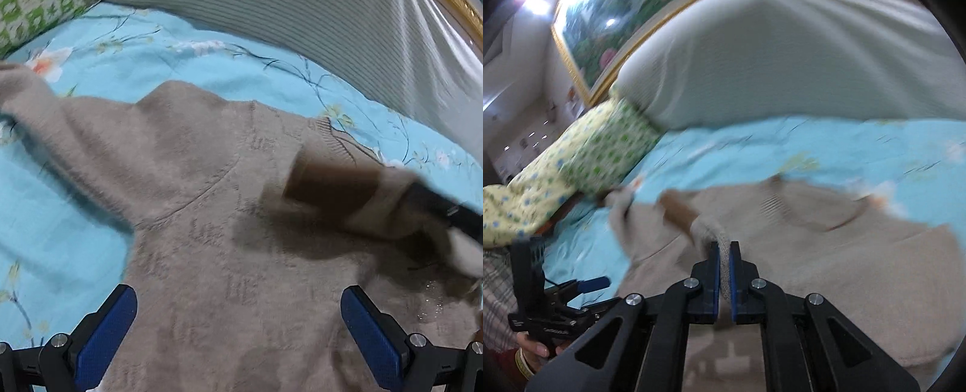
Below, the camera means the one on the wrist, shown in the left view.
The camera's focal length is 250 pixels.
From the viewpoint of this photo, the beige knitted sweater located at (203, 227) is 0.19 m away.
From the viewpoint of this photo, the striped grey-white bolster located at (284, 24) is 0.36 m away.
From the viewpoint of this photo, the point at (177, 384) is 0.12 m away.
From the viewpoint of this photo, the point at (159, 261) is 0.16 m away.
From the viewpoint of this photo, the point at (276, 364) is 0.13 m away.
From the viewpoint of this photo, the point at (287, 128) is 0.28 m away.
